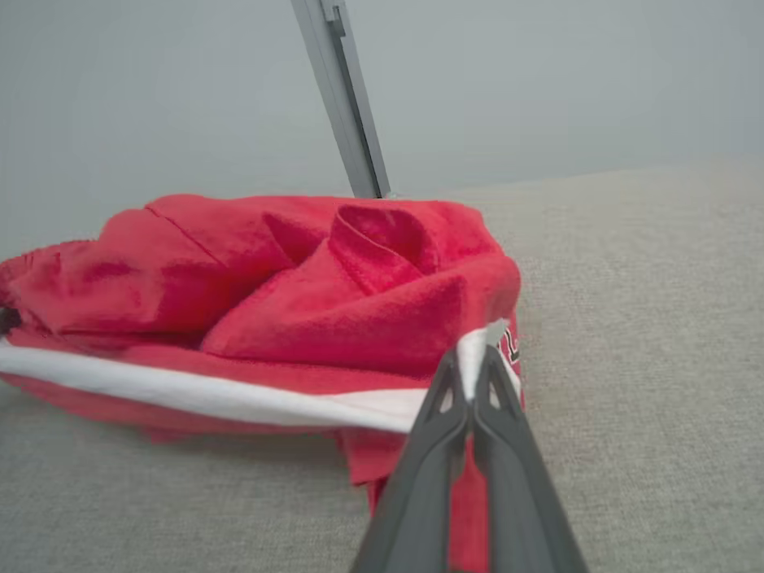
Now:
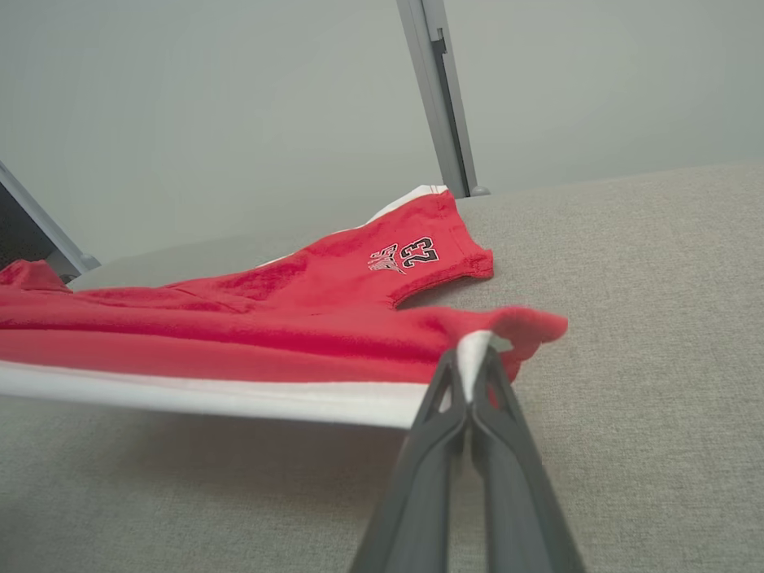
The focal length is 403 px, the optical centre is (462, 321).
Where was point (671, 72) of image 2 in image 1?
[594, 71]
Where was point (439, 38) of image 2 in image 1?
[336, 18]
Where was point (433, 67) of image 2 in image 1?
[330, 50]
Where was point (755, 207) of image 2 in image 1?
[693, 211]
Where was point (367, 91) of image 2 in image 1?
[251, 74]
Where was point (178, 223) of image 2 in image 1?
[27, 229]
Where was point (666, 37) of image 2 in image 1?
[588, 31]
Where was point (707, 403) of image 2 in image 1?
[652, 510]
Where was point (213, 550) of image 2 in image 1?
out of view
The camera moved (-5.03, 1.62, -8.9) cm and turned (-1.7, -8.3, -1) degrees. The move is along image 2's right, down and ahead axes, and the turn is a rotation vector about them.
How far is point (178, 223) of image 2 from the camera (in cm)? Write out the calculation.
Same point in image 1: (27, 229)
Lens distortion: too large to triangulate
Depth ≈ 92.7 cm
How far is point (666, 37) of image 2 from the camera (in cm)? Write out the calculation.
Same point in image 1: (588, 31)
Lens distortion: too large to triangulate
Depth ≈ 59.1 cm
